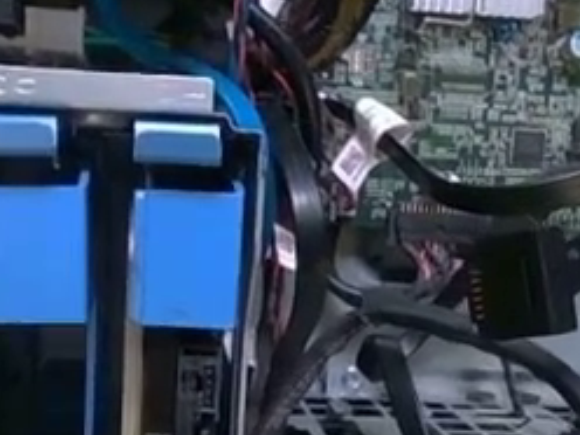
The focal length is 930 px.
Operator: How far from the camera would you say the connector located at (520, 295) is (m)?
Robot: ~0.119 m
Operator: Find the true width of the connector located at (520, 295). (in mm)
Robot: ~14 mm
